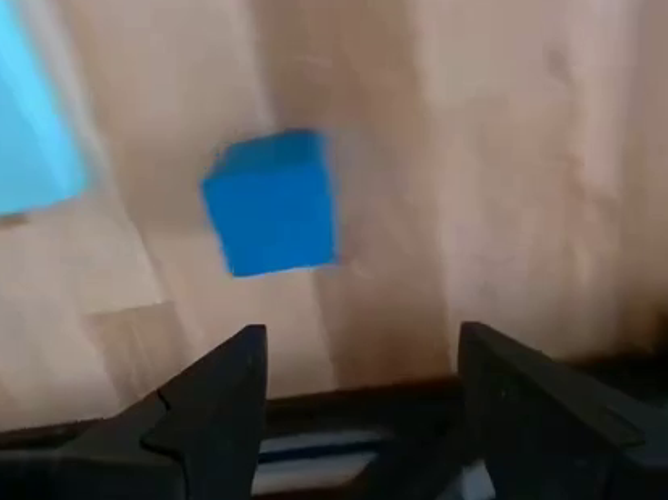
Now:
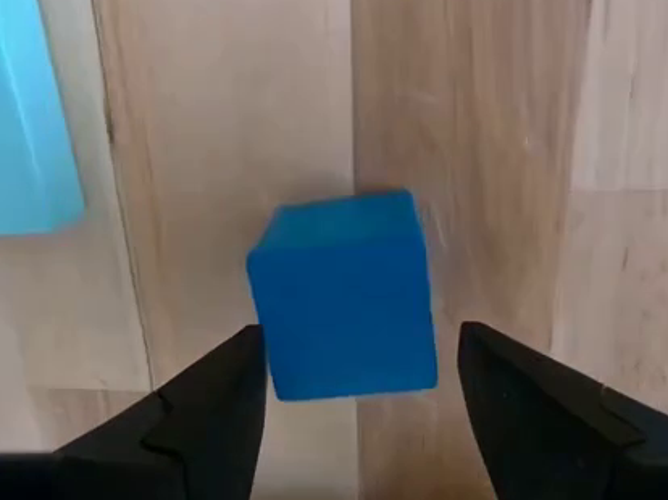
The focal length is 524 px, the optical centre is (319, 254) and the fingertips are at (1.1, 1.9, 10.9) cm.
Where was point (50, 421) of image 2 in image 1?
[99, 338]
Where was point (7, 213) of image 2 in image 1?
[39, 190]
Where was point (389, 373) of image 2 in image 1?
[309, 252]
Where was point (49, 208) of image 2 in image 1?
[65, 181]
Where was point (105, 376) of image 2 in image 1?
[129, 298]
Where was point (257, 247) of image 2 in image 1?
[207, 179]
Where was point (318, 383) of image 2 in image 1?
[262, 263]
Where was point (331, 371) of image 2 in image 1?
[275, 251]
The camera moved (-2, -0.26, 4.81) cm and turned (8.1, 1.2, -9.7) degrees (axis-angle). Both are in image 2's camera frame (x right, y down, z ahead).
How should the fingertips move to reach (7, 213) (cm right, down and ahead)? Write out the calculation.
In image 1: (39, 190)
Lens distortion: small
Corrected for the turn = (39, 190) rotated by (-8.1, -1.2, 9.7) degrees = (37, 217)
Disparity in x = 37 - 7 = 30 px
Pixels from centre = 37 - 319 = -282 px
Depth = (focal length × move right - pixels from centre × move ahead) / disparity = (524 × (-2) - (-282) × 4.81) / 30 = (-1048 - (-1356.42)) / 30 = 308.42 / 30 = 10.3 cm
Right of the camera = (x - centre x) × depth / focal length = (7 - 319) × 10.3 / 524 = -6.1 cm
Down from the camera = (y - centre y) × depth / focal length = (213 - 254) × 10.3 / 524 = -0.8 cm
Offset = (right, down, depth) - fingertips = (-6.1, -0.8, 10.3) - (1.1, 1.9, 10.9) = (-7.2, -2.7, -0.6) cm
Is that point where the fingertips would close? no
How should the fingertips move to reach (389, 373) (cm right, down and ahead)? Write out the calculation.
In image 1: (309, 252)
Lens distortion: small
Corrected for the turn = (309, 252) rotated by (-8.1, -1.2, 9.7) degrees = (292, 324)
Disparity in x = 292 - 389 = -97 px
Pixels from centre = 292 - 319 = -27 px
Depth = (focal length × move right - pixels from centre × move ahead) / disparity = (524 × (-2) - (-27) × 4.81) / (-97) = (-1048 - (-129.87)) / (-97) = -918.13 / (-97) = 9.5 cm
Right of the camera = (x - centre x) × depth / focal length = (389 - 319) × 9.5 / 524 = 1.3 cm
Down from the camera = (y - centre y) × depth / focal length = (373 - 254) × 9.5 / 524 = 2.2 cm
Offset = (right, down, depth) - fingertips = (1.3, 2.2, 9.5) - (1.1, 1.9, 10.9) = (0.2, 0.3, -1.4) cm
Is that point where the fingertips would close? yes
